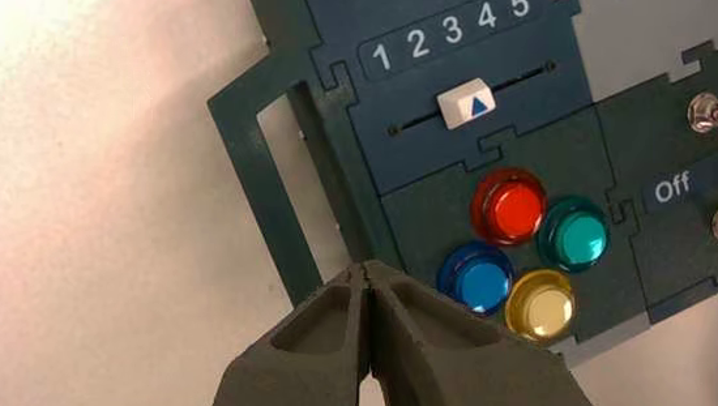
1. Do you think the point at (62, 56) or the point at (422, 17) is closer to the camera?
the point at (422, 17)
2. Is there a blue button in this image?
yes
